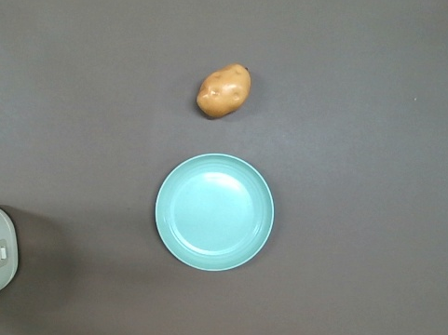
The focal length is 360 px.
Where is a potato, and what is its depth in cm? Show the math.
Location: (224, 88)
Endpoints: (203, 111), (246, 68)
Span in the image = √((246 − 203)² + (111 − 68)²) = 61 px
True span ≈ 9.2 cm
Distance = focal length × true span ÷ span in the image = 360 × 9.2 ÷ 61 = 54.3 cm
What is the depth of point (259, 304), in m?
0.65
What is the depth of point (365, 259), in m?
0.64
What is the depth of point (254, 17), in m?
0.58
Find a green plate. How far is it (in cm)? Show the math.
Location: (214, 205)
Endpoints: (156, 212), (273, 212)
Span in the image = 273 − 156 = 117 px
True span ≈ 19.8 cm
Distance = focal length × true span ÷ span in the image = 360 × 19.8 ÷ 117 = 60.9 cm
